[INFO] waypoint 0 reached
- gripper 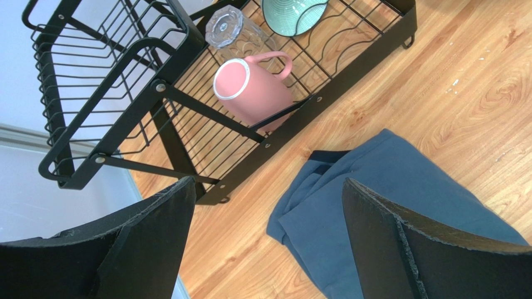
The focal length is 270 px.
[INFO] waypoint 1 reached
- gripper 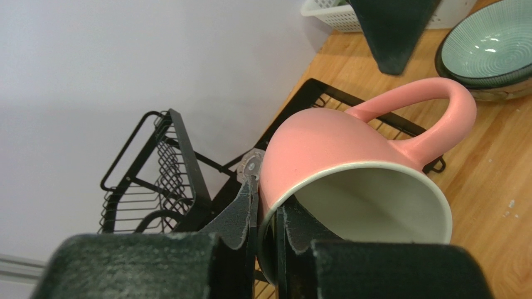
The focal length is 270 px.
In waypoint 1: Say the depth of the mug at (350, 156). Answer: 9.7 cm
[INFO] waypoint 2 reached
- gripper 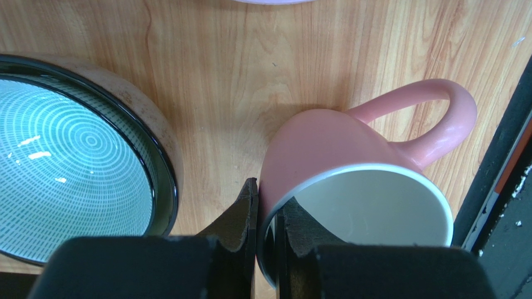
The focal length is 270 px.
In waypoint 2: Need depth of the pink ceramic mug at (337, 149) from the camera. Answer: 10.2 cm
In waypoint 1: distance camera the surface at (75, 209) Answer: 54.3 cm
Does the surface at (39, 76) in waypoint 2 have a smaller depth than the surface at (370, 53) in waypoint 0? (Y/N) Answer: Y
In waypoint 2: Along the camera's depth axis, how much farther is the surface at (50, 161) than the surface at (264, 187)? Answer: 4.7 cm
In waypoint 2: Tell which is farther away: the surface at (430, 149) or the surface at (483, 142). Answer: The surface at (483, 142)
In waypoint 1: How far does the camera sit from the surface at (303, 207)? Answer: 9.9 cm
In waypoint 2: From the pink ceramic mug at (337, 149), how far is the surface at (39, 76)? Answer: 12.6 cm
